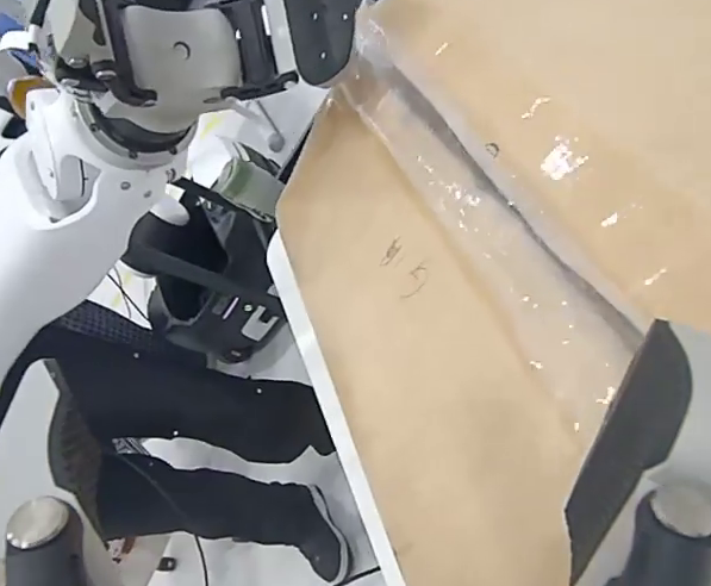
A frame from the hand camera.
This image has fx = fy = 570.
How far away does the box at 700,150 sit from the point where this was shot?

16.5 centimeters

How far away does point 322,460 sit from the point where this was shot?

132.3 centimeters

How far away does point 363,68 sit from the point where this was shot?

32.8 centimeters

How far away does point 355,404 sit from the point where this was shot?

25.4 centimeters

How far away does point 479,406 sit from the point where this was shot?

19.9 centimeters

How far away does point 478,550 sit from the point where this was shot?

18.1 centimeters

